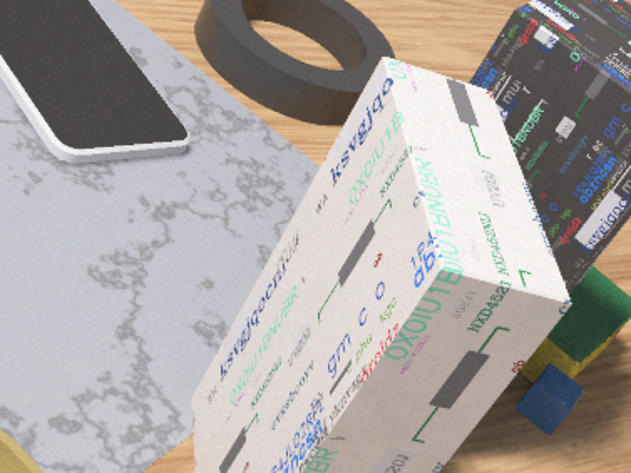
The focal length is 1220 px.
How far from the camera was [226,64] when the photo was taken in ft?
2.11

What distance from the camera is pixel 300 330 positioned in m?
0.38

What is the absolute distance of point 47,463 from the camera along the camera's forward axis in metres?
0.42

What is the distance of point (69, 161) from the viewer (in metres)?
0.54

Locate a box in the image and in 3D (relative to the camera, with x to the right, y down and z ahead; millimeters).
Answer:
[367, 348], at (14, 30, 330)

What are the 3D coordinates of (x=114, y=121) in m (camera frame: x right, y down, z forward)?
(-0.093, -0.053, 0.562)

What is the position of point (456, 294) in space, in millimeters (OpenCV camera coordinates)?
(35, 15, 308)

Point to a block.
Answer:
[549,398]

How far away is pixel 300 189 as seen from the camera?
0.60 meters

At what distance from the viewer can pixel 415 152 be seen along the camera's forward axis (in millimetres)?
336

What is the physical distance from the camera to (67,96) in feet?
1.84

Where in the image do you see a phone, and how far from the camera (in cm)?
(57, 57), 58.0 cm

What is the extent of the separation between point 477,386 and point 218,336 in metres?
0.18

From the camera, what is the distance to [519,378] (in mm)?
565
